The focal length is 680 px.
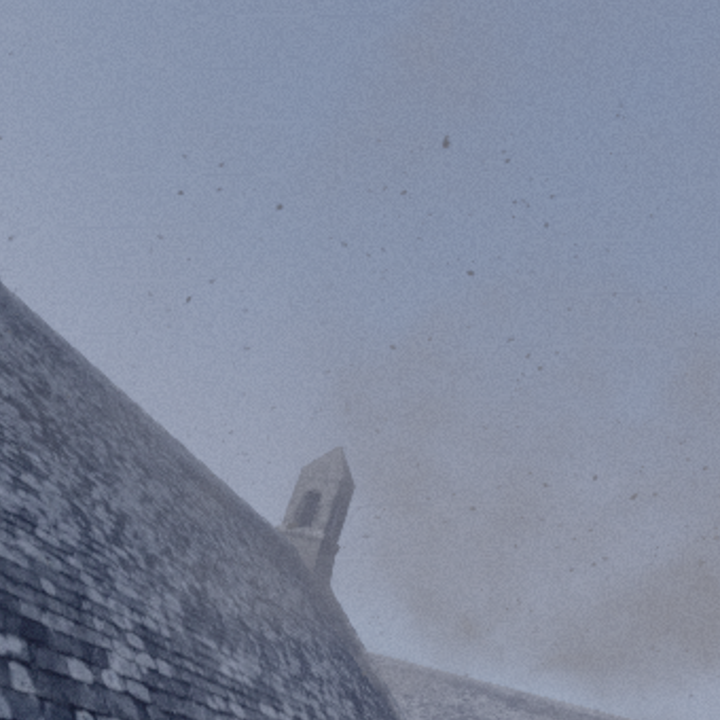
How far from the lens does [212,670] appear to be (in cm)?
937

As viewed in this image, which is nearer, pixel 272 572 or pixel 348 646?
pixel 272 572

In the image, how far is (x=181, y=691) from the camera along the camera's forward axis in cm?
809

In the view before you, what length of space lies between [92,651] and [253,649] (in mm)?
5110

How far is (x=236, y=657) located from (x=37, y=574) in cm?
461

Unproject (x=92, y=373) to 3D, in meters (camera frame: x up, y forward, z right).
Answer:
(-0.39, 14.08, -5.59)

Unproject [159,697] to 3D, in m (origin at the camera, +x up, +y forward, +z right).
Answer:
(-4.03, 7.52, -2.38)

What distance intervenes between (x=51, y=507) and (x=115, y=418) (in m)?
5.53

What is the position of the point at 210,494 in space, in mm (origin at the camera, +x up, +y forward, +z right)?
(-3423, 16364, -3706)

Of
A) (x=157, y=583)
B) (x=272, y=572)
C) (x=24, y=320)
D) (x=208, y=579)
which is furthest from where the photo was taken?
(x=272, y=572)

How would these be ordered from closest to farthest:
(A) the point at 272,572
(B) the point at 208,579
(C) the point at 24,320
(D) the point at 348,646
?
(B) the point at 208,579 → (C) the point at 24,320 → (A) the point at 272,572 → (D) the point at 348,646

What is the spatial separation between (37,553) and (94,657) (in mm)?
1328

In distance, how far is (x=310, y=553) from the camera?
21.3m

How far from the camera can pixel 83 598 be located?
7.50m

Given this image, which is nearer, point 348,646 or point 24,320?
point 24,320

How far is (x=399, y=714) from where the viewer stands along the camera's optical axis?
18371 millimetres

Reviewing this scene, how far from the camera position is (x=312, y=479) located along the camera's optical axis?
2311 cm

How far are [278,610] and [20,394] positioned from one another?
7.61 metres

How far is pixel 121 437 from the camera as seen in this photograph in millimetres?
13118

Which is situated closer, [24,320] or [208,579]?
[208,579]

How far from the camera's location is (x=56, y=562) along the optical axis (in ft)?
24.6

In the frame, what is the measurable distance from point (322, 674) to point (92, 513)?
7842mm

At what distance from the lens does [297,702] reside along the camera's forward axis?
11.8m
